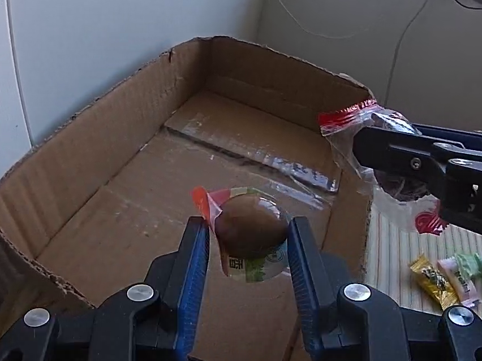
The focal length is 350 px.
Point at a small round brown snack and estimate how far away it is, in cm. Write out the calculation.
Position in the image: (250, 227)
Edge pixels: (214, 225), (287, 225)
Span in the image = 287 - 214 = 73 px
Real span ≈ 2.5 cm
Depth = focal length * real span / span in the image = 350 * 2.5 / 73 = 12.0 cm
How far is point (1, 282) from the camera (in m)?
0.160
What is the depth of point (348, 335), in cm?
6.8
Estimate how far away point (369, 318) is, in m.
0.067
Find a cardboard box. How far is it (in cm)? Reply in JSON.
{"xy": [219, 112], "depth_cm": 31.5}
